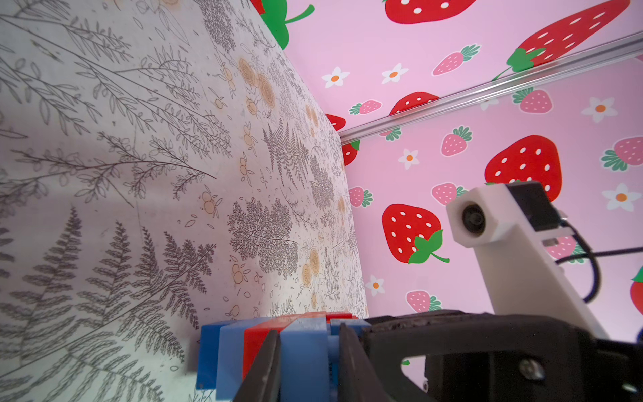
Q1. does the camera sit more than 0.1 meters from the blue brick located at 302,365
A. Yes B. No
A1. B

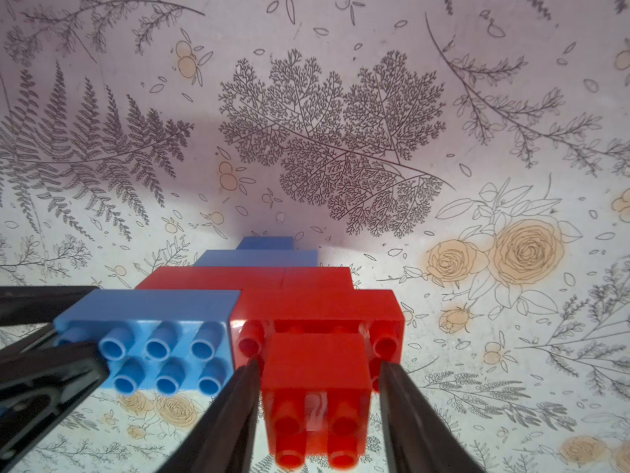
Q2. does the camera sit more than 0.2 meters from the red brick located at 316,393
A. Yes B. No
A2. B

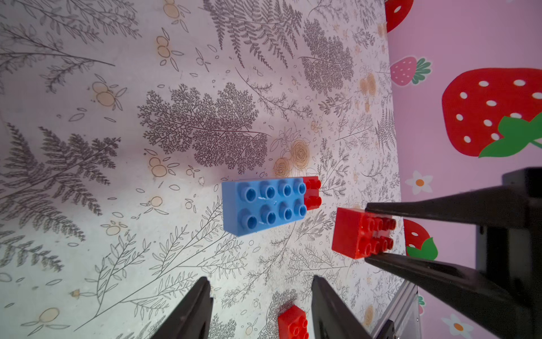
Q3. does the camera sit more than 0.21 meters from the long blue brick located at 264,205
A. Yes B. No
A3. B

